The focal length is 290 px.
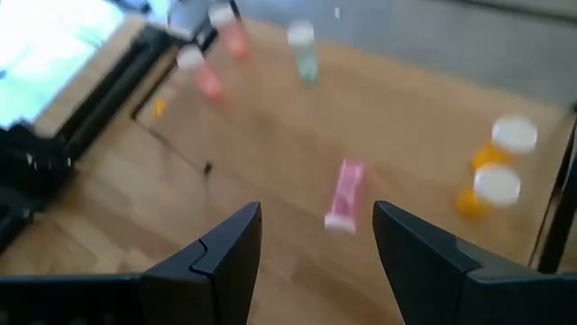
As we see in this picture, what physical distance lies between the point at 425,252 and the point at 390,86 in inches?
10.92

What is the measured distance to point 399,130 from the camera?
29.6cm

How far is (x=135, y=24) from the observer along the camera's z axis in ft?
2.220

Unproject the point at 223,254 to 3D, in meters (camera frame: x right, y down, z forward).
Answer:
(-0.016, 0.021, 0.066)

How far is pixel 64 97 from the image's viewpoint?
62.9 cm

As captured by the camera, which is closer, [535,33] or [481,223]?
[481,223]

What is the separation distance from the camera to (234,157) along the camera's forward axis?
1.049ft

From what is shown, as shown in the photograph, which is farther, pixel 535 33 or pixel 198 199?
pixel 535 33

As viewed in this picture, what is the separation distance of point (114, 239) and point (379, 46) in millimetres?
1549

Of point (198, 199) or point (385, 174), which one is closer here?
point (385, 174)

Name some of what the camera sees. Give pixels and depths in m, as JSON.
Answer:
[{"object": "pink bottle", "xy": [343, 193], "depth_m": 0.272}]

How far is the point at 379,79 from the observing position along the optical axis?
324mm

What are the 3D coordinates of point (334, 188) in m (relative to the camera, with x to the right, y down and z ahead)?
(0.039, 0.025, 0.285)

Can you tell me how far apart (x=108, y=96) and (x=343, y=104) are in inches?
20.43

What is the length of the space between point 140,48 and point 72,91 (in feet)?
0.586

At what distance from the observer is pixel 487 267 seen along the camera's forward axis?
60mm

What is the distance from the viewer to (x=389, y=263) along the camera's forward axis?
0.303 ft

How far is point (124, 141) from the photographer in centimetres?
55.4
